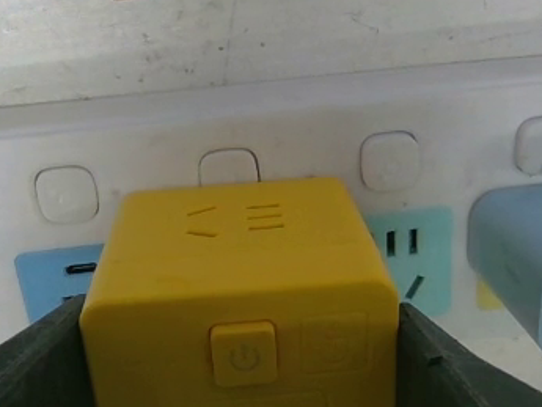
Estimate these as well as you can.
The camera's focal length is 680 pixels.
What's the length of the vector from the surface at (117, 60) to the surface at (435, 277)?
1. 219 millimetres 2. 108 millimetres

2.

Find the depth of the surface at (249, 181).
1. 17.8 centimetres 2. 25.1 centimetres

1.

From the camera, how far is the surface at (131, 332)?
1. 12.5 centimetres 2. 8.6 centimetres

1.

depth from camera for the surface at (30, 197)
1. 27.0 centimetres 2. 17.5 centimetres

2.

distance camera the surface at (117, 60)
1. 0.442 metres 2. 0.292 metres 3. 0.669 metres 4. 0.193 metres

4.

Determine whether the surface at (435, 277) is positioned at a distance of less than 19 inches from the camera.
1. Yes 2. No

1.

